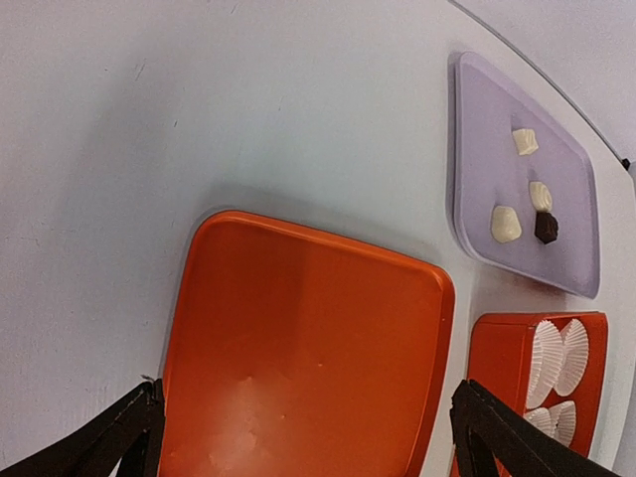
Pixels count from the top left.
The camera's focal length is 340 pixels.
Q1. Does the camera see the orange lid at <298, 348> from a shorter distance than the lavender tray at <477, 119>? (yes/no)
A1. Yes

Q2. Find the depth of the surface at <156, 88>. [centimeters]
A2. About 18.5 cm

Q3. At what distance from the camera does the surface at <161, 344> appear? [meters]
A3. About 0.166 m

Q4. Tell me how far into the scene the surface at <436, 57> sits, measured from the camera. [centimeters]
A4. About 28.6 cm

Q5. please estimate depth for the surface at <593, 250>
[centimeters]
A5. About 35.6 cm

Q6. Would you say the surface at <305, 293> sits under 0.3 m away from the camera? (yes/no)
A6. Yes

